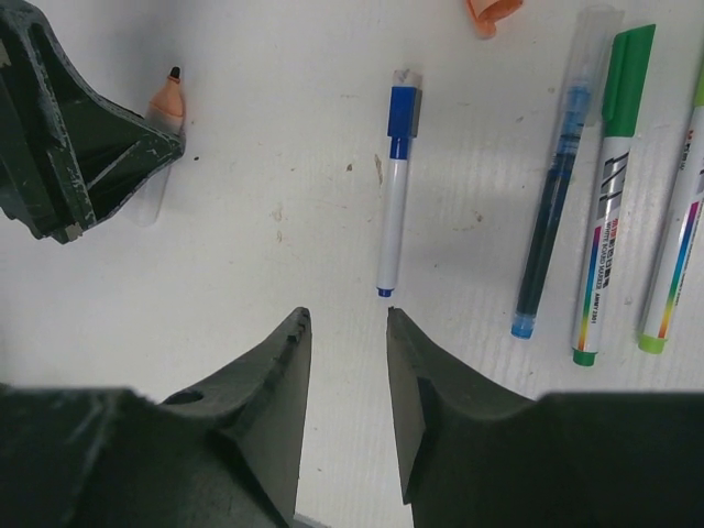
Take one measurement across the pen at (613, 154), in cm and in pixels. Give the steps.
Actual size ≈ 13.8 cm
Edges: (577, 364), (635, 30)
Size in the image = √((635 - 577)² + (364 - 30)²) = 339 px
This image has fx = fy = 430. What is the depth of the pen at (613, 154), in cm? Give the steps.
Distance from the camera = focal length × actual size / size in the image = 430 × 13.8 / 339 = 17.5 cm
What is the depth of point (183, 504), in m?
0.046
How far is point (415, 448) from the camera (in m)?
0.083
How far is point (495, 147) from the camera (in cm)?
19.7
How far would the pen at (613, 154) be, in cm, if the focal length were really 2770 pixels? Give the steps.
Distance from the camera = focal length × actual size / size in the image = 2770 × 13.8 / 339 = 112.8 cm
